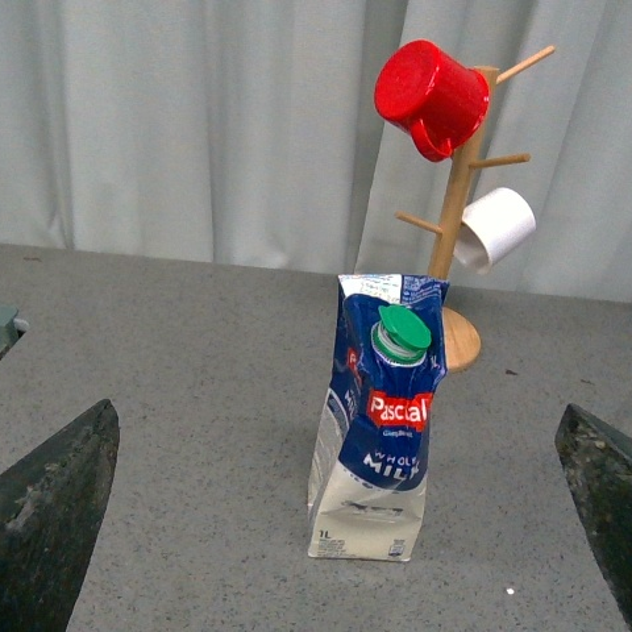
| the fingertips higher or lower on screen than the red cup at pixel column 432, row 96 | Lower |
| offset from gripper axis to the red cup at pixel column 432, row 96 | Right by 10.5 cm; up by 1.7 cm |
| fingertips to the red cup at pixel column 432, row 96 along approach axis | 36.1 cm |
